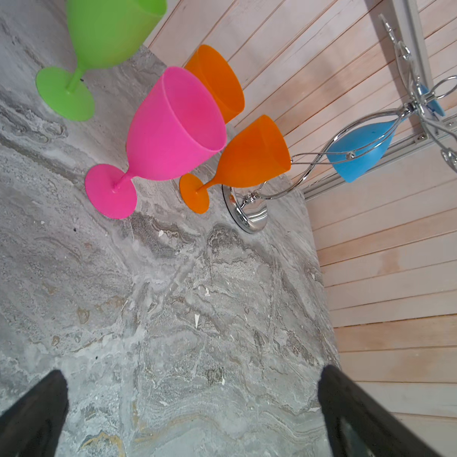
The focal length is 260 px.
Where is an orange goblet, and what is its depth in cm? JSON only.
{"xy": [256, 157], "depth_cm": 34.9}
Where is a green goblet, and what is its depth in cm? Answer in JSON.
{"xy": [109, 26], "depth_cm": 23.9}
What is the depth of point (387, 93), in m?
0.66
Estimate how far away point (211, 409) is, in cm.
35.1
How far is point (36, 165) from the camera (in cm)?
28.8
